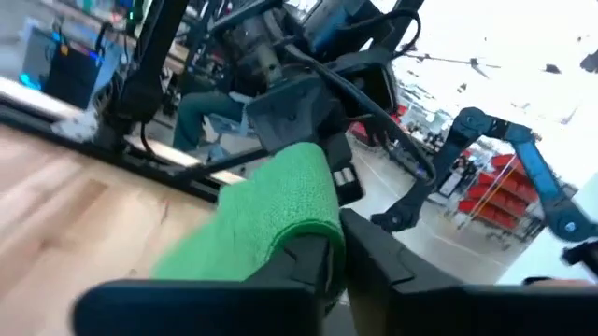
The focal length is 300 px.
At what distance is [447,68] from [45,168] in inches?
180.55

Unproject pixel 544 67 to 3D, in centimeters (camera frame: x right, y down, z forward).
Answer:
(300.1, -126.9, 369.0)

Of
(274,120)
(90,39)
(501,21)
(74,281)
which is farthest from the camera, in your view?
(501,21)

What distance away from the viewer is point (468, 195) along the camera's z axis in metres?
4.315

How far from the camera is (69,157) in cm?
50.4

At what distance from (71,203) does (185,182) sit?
0.649ft

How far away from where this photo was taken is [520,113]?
12.975ft

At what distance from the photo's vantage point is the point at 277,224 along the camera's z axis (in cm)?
9.2

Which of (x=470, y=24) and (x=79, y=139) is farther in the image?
(x=470, y=24)

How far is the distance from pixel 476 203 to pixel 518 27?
2.300 metres

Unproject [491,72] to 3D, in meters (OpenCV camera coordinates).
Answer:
(2.511, -1.291, 3.940)

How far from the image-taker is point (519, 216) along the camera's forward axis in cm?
417.3

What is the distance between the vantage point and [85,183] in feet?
1.532

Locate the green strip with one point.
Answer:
(271,219)

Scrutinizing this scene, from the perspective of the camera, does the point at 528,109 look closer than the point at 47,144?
No

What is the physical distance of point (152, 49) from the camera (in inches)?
19.22

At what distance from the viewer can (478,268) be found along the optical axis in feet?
12.286

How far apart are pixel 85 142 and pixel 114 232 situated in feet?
0.705
